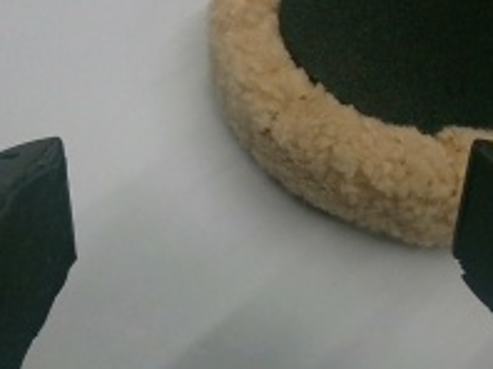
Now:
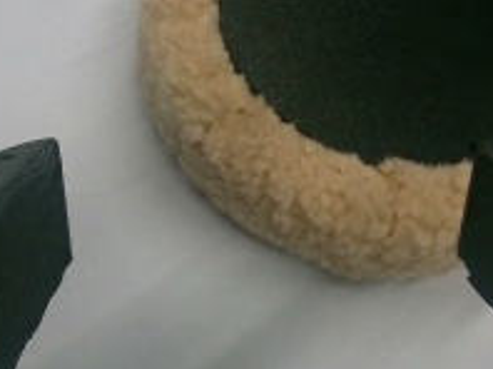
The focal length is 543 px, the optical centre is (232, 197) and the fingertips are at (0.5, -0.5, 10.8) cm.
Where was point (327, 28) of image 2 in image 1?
[380, 22]
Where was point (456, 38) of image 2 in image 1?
out of view
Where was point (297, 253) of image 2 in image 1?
[368, 224]
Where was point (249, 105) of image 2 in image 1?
[310, 93]
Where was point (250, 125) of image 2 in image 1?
[312, 109]
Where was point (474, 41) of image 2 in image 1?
out of view
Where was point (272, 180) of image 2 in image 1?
[336, 154]
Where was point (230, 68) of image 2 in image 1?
[290, 64]
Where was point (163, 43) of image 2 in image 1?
[229, 50]
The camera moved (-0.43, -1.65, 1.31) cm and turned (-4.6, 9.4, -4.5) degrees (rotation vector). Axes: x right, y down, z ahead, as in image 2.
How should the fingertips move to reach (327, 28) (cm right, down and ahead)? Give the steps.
In image 1: (380, 22)
Lens distortion: small
Corrected for the turn = (380, 22) rotated by (4.6, -9.4, 4.5) degrees = (305, -12)
Parallax in y = -12 - 28 = -40 px
Pixels from centre = -12 - 197 = -209 px
Depth = (focal length × move down - pixels from centre × move ahead) / parallax = (543 × (-1.65) - (-209) × 1.31) / (-40) = (-895.95 - (-273.79)) / (-40) = -622.16 / (-40) = 15.6 cm
Right of the camera = (x - centre x) × depth / focal length = (327 - 232) × 15.6 / 543 = 2.7 cm
Down from the camera = (y - centre y) × depth / focal length = (28 - 197) × 15.6 / 543 = -4.9 cm
From the fingertips = (right, down, depth) - fingertips = (2.7, -4.9, 15.6) - (0.5, -0.5, 10.8) = (2.2, -4.4, 4.8) cm
Would closing now pinch that exact spot? no
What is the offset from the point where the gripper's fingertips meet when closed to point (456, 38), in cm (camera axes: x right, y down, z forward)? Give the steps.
In image 1: out of view, so can't triangulate
Estimated depth ≈ 15.9 cm
Right of the camera = (x - centre x) × depth / focal length = (456 - 232) × 15.9 / 543 = 6.6 cm
Down from the camera = (y - centre y) × depth / focal length = (38 - 197) × 15.9 / 543 = -4.7 cm
From the fingertips = (right, down, depth) - fingertips = (6.6, -4.7, 15.9) - (0.5, -0.5, 10.8) = (6.1, -4.2, 5.1) cm
Would closing now pinch that exact spot? no
